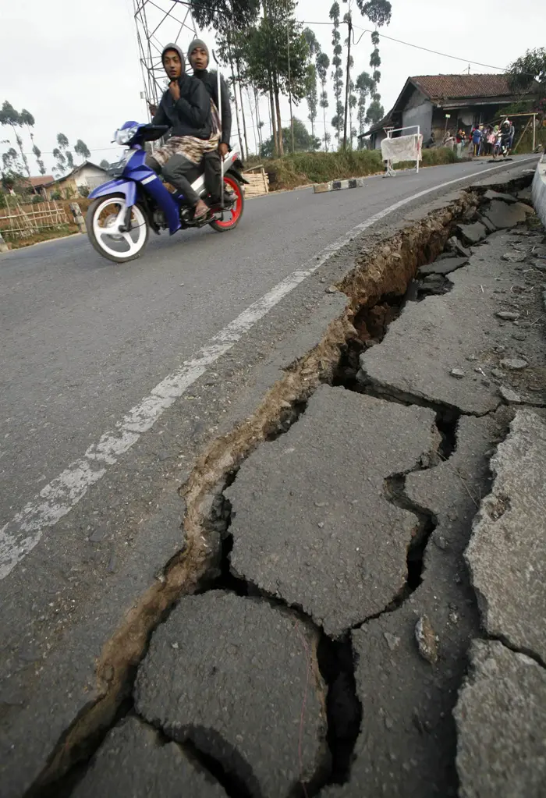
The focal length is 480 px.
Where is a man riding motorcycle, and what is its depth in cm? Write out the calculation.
Pixel: (184, 129)
Endpoints: (176, 44), (194, 217)
Apparent span = √((194 − 176)² + (217 − 44)²) = 174 px
Actual span ≈ 148.9 cm
Distance from the camera = focal length × actual span ÷ apparent span = 480 × 148.9 ÷ 174 = 410.8 cm
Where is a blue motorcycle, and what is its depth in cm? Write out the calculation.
Pixel: (151, 199)
Endpoints: (88, 213), (246, 179)
Apparent span = √((246 − 88)² + (213 − 179)²) = 162 px
Actual span ≈ 137.8 cm
Distance from the camera = focal length × actual span ÷ apparent span = 480 × 137.8 ÷ 162 = 408.3 cm
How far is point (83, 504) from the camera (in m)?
2.295
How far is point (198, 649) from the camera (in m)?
2.084
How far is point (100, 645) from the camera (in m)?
2.066
